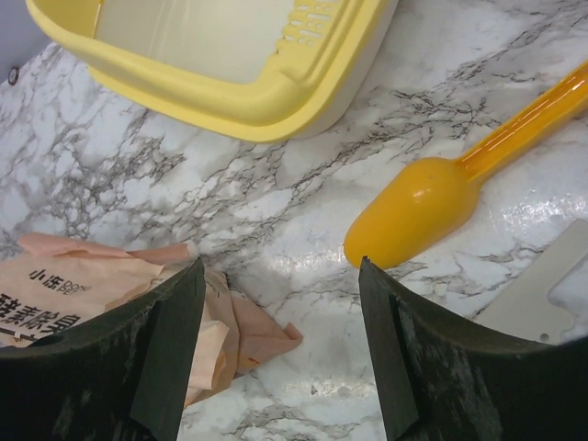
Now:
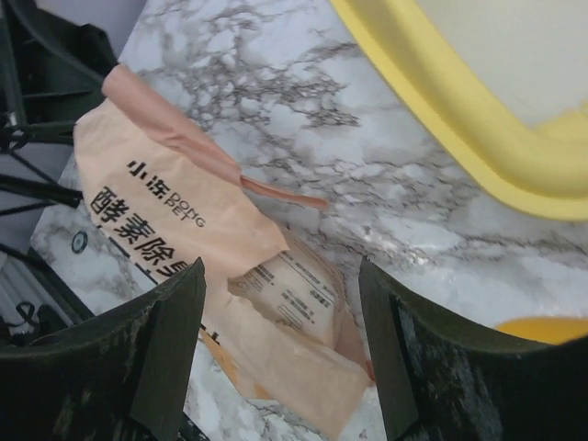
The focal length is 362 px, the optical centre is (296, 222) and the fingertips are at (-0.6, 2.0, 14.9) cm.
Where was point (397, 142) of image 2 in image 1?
[217, 152]
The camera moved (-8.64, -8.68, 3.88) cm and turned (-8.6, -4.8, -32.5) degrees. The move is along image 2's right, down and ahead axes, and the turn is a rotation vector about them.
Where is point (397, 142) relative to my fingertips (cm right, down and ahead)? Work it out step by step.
In image 1: (217, 152)
Lens distortion: small
With the camera's turn undone = (217, 152) rotated by (8.6, 4.8, 32.5) degrees = (311, 72)
Parallax in x = 311 − 397 = -86 px
Pixels from centre = 311 − 296 = 15 px
Depth = (focal length × move right − pixels from centre × move ahead) / parallax = (362 × (-8.64) − 15 × 3.88) / (-86) = (-3127.68 − 58.2) / (-86) = -3185.88 / (-86) = 37.0 cm
Right of the camera = (x − centre x) × depth / focal length = (397 − 296) × 37.0 / 362 = 10.3 cm
Down from the camera = (y − centre y) × depth / focal length = (142 − 222) × 37.0 / 362 = -8.2 cm
Offset = (right, down, depth) − fingertips = (10.3, -8.2, 37.0) − (-0.6, 2.0, 14.9) = (10.9, -10.2, 22.1) cm
Would closing now pinch that exact spot? no
